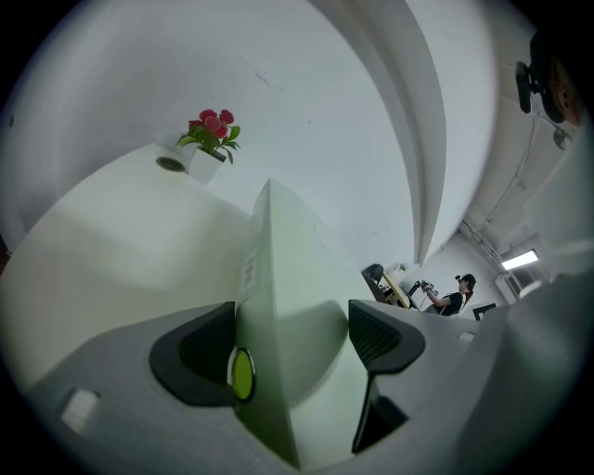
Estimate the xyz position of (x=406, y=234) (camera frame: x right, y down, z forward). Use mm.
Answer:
(1155, -15, 1270)

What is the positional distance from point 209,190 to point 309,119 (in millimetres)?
354

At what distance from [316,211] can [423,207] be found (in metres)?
1.187

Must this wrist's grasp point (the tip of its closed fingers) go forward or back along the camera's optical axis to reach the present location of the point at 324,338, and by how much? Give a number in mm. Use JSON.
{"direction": "back", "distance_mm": 33}

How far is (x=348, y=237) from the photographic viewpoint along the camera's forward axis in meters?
0.864

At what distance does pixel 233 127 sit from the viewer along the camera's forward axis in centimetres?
22.5

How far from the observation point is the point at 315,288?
99 mm

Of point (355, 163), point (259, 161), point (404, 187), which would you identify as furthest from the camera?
point (404, 187)

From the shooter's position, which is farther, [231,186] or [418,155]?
[418,155]

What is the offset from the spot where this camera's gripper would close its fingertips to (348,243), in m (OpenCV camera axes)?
(0.341, 0.000, 0.807)

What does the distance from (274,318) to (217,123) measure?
33.1 centimetres

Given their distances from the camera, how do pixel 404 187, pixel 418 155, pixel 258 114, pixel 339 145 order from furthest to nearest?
pixel 404 187 > pixel 418 155 > pixel 339 145 > pixel 258 114

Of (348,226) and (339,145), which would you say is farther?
(348,226)

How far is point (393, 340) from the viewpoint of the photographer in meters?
0.048

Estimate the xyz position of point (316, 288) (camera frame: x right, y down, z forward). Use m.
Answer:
(0.015, 0.039, 0.100)

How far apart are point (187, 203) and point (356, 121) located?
0.570 m

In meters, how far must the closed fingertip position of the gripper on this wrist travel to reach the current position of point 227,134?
0.333

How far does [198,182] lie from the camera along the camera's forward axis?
27.1cm

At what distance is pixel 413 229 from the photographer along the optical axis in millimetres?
1281

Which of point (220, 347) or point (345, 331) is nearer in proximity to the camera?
point (220, 347)

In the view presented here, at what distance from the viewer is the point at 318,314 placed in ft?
0.285

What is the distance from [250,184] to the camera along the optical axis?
1.411 ft

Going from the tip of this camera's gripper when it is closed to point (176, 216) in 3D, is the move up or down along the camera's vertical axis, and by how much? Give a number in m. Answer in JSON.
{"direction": "up", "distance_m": 0.084}

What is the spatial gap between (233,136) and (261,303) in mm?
313

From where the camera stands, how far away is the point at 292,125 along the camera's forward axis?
0.353 meters

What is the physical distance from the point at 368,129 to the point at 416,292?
4.292 metres

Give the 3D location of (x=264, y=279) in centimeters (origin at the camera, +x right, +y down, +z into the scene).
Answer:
(-2.1, 2.8, 8.4)
